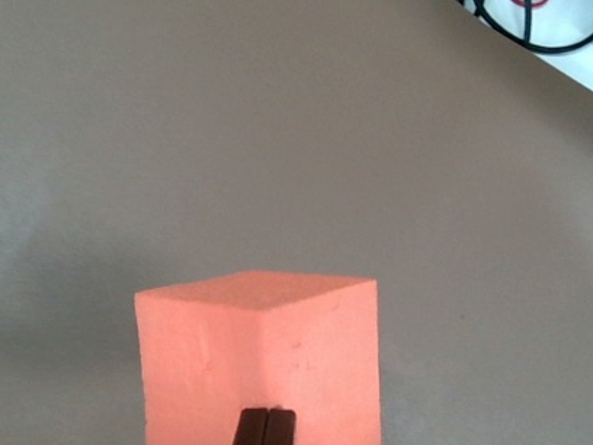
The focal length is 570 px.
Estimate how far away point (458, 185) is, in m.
0.367
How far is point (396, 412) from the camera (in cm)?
33.3
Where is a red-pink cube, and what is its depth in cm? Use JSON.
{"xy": [259, 370], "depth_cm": 15.9}
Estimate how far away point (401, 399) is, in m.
0.335
